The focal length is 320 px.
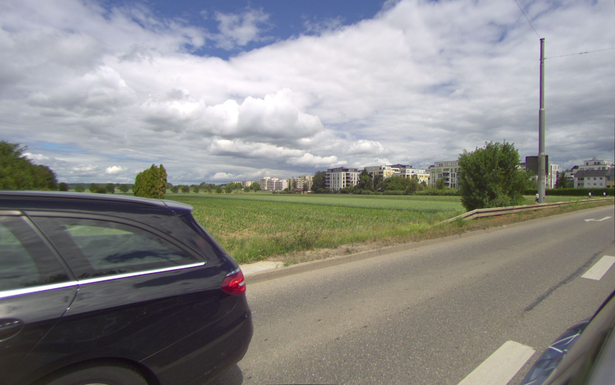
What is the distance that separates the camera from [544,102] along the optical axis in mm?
20130

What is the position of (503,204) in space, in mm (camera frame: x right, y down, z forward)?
(9168, 696, 14554)

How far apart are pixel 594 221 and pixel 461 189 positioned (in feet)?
18.7

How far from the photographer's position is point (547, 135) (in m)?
20.1

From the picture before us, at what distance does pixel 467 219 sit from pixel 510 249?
12.7ft

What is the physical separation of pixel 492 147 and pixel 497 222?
4.34 meters

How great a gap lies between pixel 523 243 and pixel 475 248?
184cm

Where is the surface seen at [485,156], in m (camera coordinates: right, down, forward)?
(8.22, -1.41, 14.36)

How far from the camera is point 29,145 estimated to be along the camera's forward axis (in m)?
25.1

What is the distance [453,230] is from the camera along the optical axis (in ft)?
31.5

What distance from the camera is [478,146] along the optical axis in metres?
15.5

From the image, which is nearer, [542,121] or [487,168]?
[487,168]

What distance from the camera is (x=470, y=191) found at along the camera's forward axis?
1501 centimetres

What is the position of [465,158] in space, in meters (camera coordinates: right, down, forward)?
(8.03, -1.43, 15.73)

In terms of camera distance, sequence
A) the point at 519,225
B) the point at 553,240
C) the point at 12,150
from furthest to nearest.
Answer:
1. the point at 12,150
2. the point at 519,225
3. the point at 553,240

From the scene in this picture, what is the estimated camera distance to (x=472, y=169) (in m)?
14.9

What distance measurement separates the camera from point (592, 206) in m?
23.0

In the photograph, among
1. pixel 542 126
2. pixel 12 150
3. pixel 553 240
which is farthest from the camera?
pixel 12 150

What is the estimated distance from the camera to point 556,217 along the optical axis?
16.0 m

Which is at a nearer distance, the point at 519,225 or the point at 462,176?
the point at 519,225

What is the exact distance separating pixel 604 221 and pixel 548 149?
22.2 ft

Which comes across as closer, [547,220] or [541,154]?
[547,220]

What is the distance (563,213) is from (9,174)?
117 ft
